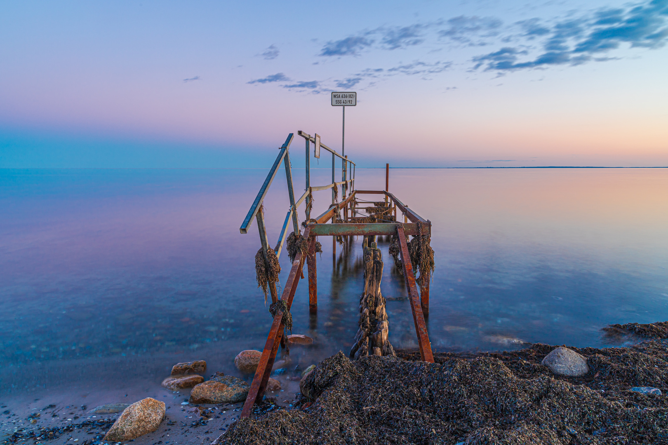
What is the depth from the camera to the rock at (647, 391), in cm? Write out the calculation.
Opposite edges: (630, 389), (661, 391)
Actual size parallel to the image plane ≈ 33.7 cm
Apparent size = √((661 - 630)² + (391 - 389)²) = 31 px
Focal length ≈ 310 px
Depth = focal length × actual size / apparent size = 310 × 33.7 / 31 = 337.0 cm
